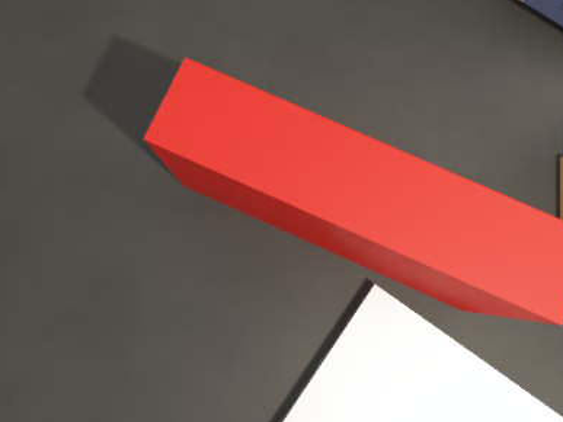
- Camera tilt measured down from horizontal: 82 degrees
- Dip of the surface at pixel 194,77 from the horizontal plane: 0 degrees
